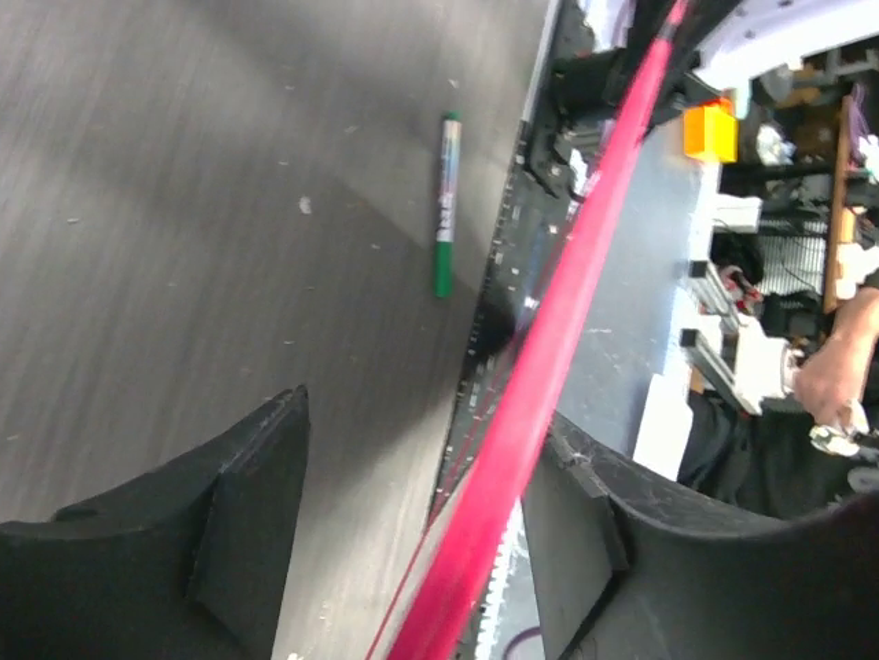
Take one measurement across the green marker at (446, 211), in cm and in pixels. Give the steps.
Real size ≈ 14.1 cm
Endpoints: (442, 297), (451, 113)
Size in pixels = sqrt((451 - 442)^2 + (297 - 113)^2) = 184 px
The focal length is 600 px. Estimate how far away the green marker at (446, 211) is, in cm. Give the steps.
Distance = focal length * real size / size in pixels = 600 * 14.1 / 184 = 46.0 cm
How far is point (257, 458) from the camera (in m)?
0.102
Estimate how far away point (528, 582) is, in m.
0.579
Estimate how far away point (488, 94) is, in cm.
49.8
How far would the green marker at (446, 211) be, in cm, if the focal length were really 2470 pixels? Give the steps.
Distance = focal length * real size / size in pixels = 2470 * 14.1 / 184 = 189.3 cm
